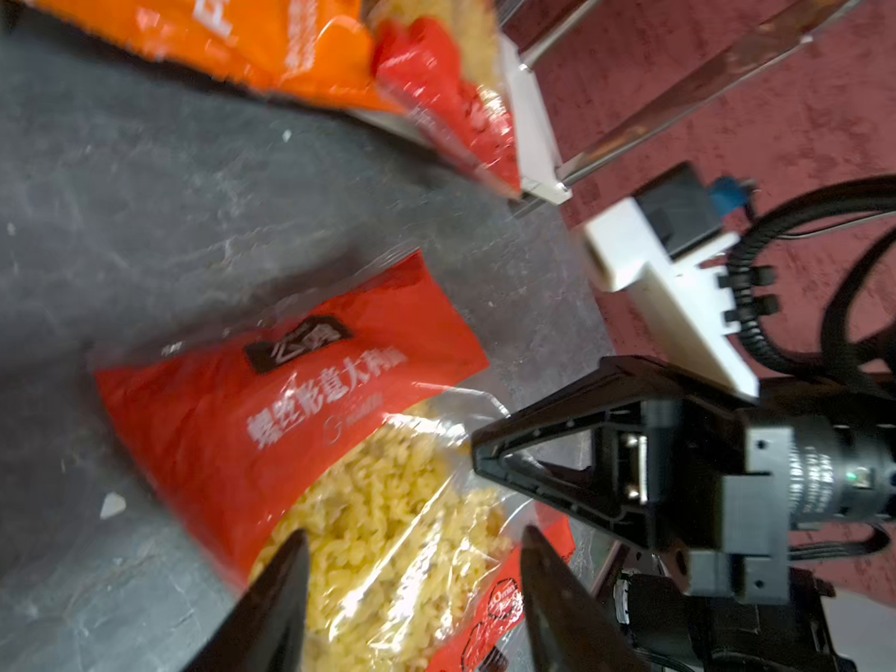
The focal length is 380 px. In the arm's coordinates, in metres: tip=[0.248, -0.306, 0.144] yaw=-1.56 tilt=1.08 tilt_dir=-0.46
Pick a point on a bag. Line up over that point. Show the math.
Bag: at (289, 407)
Going straight down, the gripper lands at: (234, 538)
Gap right in the picture ≈ -0.006 m (measured parallel to the ground, though from here the point appears right of the landing spot)
Gap up in the picture ≈ 0.047 m
Picture right, in the arm's axes = (cos(yaw), sin(yaw)) = (cos(-1.56), sin(-1.56)) = (0.011, -1.000)
Picture up, in the arm's axes = (-sin(yaw), cos(yaw)) = (1.000, 0.011)
Move = gap right × picture right + gap up × picture up = -0.006 × (0.011, -1.000) + 0.047 × (1.000, 0.011) = (0.047, 0.007) m
Goal = tip + move = (0.248, -0.306) + (0.047, 0.007) = (0.295, -0.299) m
Length of the move = √(0.047² + 0.007²) = 0.048 m
Lined up to begin with (within 0.02 m)? 0.048 ≥ 0.02, so no
